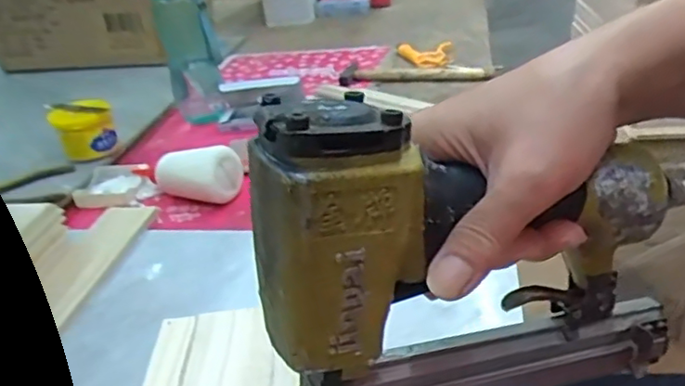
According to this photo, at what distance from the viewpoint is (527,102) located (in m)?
0.25

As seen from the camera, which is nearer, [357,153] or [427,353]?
[357,153]

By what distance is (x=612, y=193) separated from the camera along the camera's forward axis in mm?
274

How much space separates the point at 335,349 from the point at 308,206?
6.4cm

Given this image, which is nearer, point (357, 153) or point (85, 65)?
point (357, 153)

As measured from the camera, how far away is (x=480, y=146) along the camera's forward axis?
0.829 ft

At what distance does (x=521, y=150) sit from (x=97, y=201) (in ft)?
2.00

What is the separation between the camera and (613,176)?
0.904 feet

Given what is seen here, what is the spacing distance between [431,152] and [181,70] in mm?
760

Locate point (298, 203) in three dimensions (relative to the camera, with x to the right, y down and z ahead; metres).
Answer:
(-0.015, 0.004, 0.208)

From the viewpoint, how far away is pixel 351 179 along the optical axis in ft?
0.69

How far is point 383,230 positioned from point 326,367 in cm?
6.2

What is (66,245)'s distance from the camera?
23.21 inches

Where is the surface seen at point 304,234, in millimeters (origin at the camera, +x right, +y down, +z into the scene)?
(-13, 15, 213)

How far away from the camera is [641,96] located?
0.26 metres

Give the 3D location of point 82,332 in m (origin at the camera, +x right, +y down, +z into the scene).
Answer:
(-0.214, 0.115, 0.496)

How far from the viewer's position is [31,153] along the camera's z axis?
0.86 m

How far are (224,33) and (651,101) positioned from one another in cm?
115.2

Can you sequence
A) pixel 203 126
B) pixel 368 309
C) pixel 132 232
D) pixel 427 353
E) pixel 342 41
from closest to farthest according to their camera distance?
pixel 368 309, pixel 427 353, pixel 132 232, pixel 203 126, pixel 342 41

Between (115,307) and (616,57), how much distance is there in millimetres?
440

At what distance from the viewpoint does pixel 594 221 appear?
282 mm

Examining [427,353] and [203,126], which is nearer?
[427,353]

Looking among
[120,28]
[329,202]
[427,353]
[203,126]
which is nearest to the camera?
[329,202]
